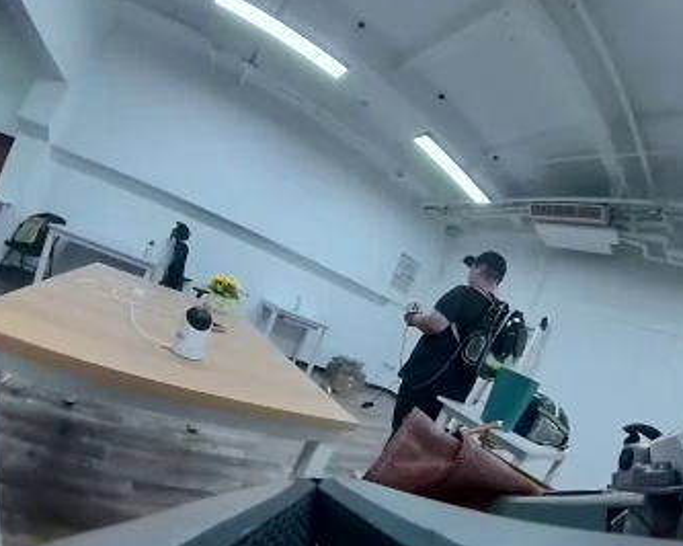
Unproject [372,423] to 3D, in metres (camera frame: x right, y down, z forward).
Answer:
(0.343, 1.556, 2.969)

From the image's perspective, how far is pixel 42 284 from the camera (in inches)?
23.45

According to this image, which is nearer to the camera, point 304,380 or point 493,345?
point 304,380

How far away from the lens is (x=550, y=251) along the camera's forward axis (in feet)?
12.556

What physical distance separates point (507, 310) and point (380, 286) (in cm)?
310.6

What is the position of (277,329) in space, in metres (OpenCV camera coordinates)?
(-0.823, 0.721, 3.901)

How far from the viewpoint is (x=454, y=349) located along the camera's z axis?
1.641 metres

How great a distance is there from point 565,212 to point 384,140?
2.293 m

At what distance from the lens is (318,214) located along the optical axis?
13.403 ft

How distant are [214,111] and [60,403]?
10.944ft

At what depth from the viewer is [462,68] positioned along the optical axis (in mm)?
2682

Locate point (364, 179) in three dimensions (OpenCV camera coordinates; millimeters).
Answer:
(321, -1314, 4378)

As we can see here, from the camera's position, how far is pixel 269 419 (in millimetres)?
556

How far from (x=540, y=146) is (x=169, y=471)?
4246mm

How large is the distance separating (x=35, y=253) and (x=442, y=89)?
4385mm

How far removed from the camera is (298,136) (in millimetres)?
3850

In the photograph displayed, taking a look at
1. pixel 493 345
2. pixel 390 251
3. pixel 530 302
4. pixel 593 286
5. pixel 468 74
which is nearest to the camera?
pixel 493 345

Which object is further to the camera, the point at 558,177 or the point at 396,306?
the point at 396,306

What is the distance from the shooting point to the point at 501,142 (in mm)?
3368

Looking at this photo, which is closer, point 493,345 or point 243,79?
point 493,345

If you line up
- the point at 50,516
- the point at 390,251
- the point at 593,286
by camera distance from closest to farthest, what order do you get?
the point at 50,516
the point at 593,286
the point at 390,251

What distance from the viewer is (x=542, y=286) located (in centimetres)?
372.0

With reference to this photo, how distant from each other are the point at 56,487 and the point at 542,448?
2.142m
